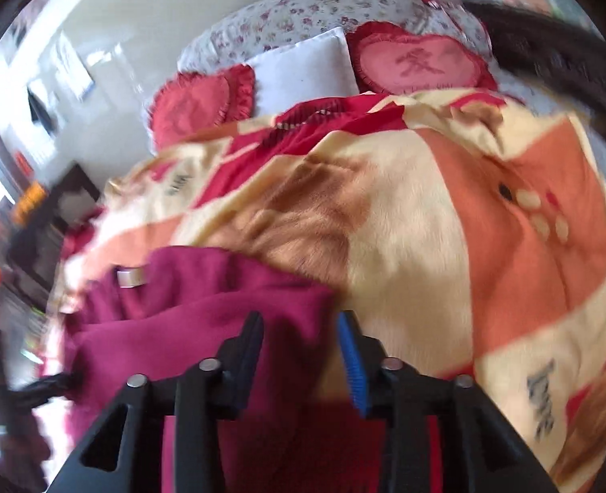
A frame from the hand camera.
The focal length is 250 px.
Q1. Guess how far the point at (196, 315) is from the lens. In inches, please. Use a full sentence.
A1. The estimated depth of the point at (196, 315) from the camera is 6.5 in.

Q2. Guess how far the point at (485, 299) is from the lens. In inches, please. Use a full sentence.
A2. The estimated depth of the point at (485, 299) from the camera is 5.5 in.

Q3. Guess how far the point at (473, 429) is from the lens. In inches, please. Use a full sentence.
A3. The estimated depth of the point at (473, 429) from the camera is 1.7 in.

Q4. Guess how far the point at (224, 72) is from the lens. In inches, please. Use a full sentence.
A4. The estimated depth of the point at (224, 72) from the camera is 22.0 in.

Q5. Guess how far the point at (493, 125) is from the lens. In inches, please. Use a full sentence.
A5. The estimated depth of the point at (493, 125) from the camera is 9.7 in.

Q6. Guess how far the point at (148, 326) is from the lens. In inches, please. Use a full sentence.
A6. The estimated depth of the point at (148, 326) from the camera is 7.3 in.

Q7. Please report the distance between the lens and the point at (336, 286). In inches, please. Use a full sentence.
A7. From the lens, the point at (336, 286) is about 6.0 in away.

Q8. How far would I have to move to get from the point at (148, 326) to the point at (473, 429) in a straight line (inches)? Use a full sentence.
A8. Measured point to point, the point at (148, 326) and the point at (473, 429) are 9.4 in apart.

